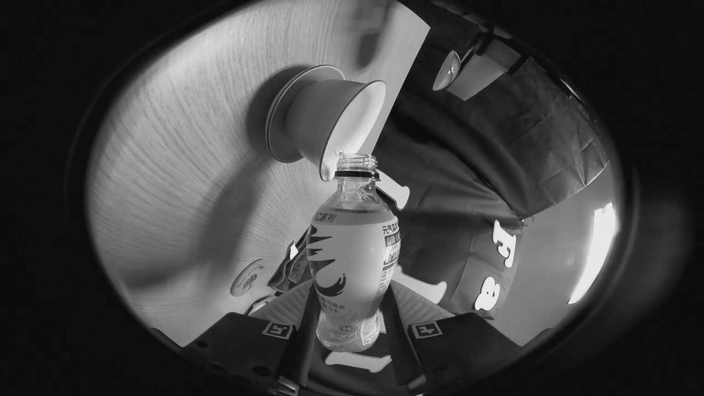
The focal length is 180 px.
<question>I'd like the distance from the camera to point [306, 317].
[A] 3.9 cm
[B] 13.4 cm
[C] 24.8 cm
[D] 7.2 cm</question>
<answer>D</answer>
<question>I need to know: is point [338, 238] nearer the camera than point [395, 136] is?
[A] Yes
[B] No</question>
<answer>A</answer>
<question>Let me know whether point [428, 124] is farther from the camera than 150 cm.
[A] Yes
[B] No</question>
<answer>B</answer>
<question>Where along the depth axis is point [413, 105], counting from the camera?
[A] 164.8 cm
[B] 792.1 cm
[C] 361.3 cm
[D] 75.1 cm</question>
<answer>D</answer>
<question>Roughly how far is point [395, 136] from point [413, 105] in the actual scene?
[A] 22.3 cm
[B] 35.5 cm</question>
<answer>A</answer>
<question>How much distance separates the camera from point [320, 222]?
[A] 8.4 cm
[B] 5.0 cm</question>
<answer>A</answer>
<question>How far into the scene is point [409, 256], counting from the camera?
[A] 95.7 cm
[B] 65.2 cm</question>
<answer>B</answer>
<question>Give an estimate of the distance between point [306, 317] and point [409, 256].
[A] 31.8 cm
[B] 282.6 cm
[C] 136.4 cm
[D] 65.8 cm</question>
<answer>D</answer>
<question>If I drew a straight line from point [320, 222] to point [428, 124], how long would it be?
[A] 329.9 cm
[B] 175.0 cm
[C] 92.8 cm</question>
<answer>C</answer>
